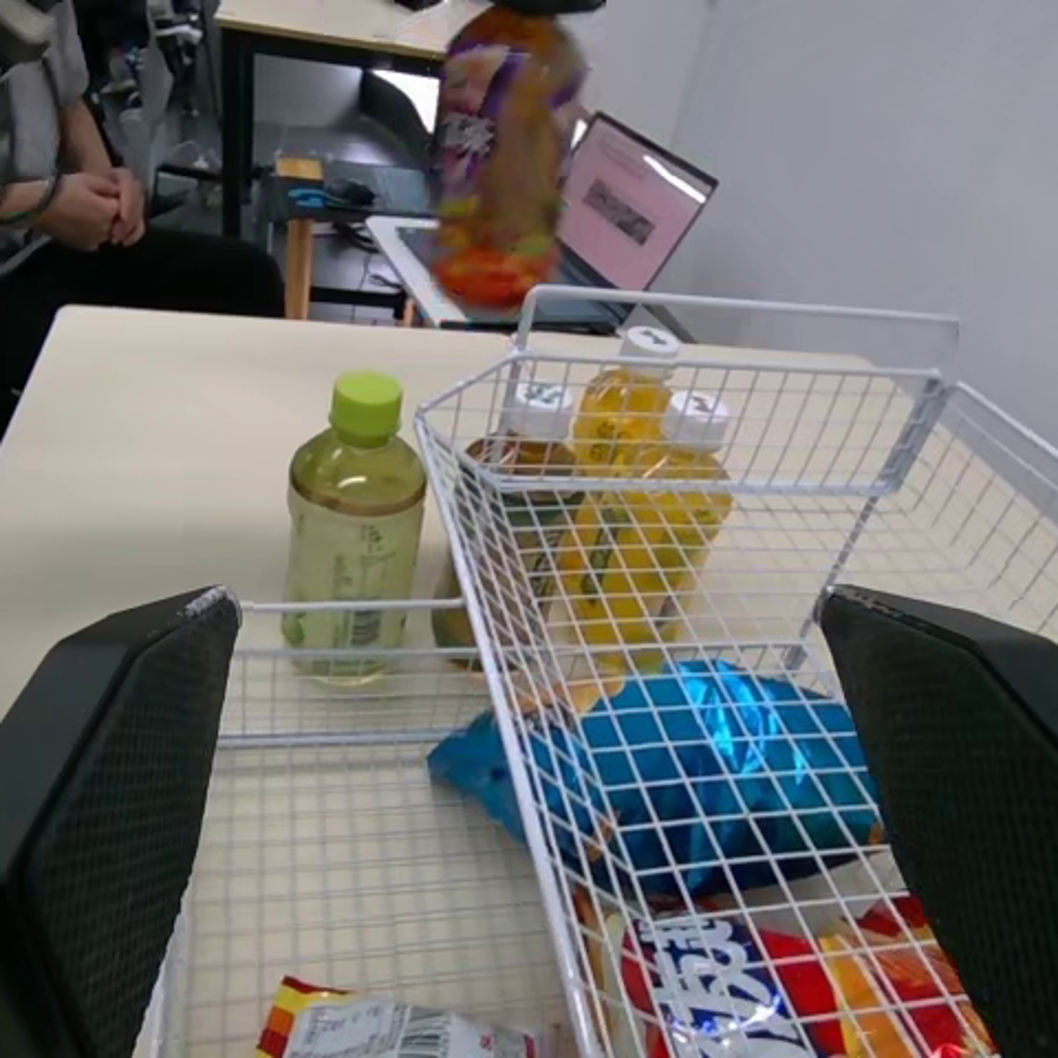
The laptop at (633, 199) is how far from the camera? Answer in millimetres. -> 1222
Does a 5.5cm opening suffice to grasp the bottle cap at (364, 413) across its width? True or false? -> True
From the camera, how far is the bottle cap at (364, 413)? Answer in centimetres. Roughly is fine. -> 36
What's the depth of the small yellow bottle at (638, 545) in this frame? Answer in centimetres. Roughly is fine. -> 41
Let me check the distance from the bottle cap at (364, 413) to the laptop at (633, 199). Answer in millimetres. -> 1003
